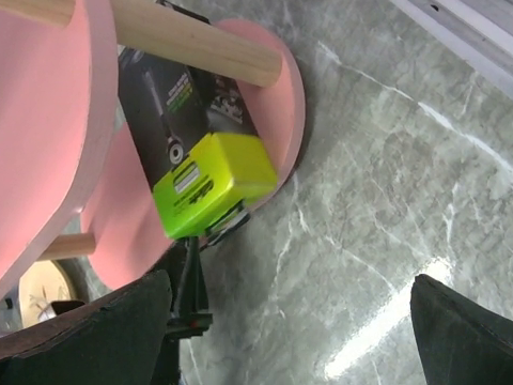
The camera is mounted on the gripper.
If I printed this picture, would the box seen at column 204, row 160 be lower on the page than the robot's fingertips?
No.

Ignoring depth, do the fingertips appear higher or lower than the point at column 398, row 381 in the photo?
Higher.

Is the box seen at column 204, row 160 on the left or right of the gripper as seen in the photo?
Left.

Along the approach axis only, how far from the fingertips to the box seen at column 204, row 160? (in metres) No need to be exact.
0.17 m.

